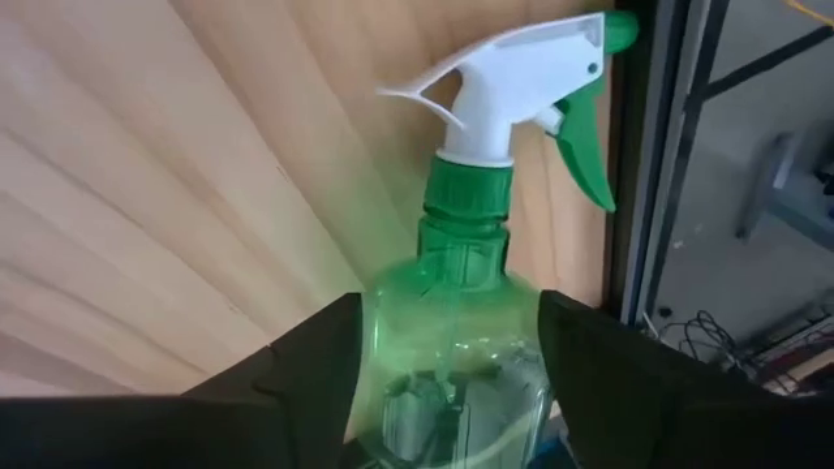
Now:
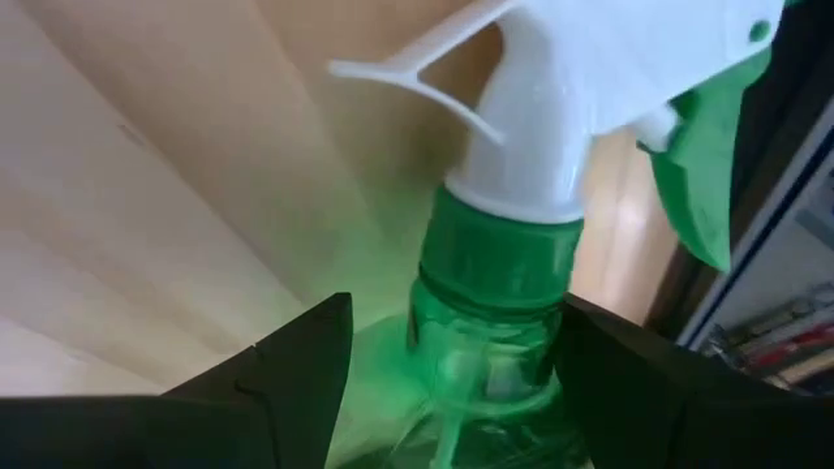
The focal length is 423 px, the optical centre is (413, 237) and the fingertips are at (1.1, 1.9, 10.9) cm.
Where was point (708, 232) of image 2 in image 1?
[594, 182]
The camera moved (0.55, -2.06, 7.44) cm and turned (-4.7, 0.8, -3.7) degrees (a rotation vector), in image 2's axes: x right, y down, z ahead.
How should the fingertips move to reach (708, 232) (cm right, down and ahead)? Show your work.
Same point in image 1: (594, 182)
Lens distortion: small
Without the rotation = (594, 182) rotated by (4.7, -0.8, 3.7) degrees = (594, 158)
Shift in x = 594 - 708 = -114 px
Pixels from centre = 594 - 413 = 181 px
Depth = (focal length * move right - pixels from centre * move ahead) / shift = (423 * 0.55 - 181 * 7.44) / (-114) = (232.65 - 1346.64) / (-114) = -1113.99 / (-114) = 9.8 cm
Right of the camera = (x - centre x) * depth / focal length = (708 - 413) * 9.8 / 423 = 6.8 cm
Down from the camera = (y - centre y) * depth / focal length = (232 - 237) * 9.8 / 423 = -0.1 cm
Offset = (right, down, depth) - fingertips = (6.8, -0.1, 9.8) - (1.1, 1.9, 10.9) = (5.7, -2.0, -1.1) cm
Between the fingers? no
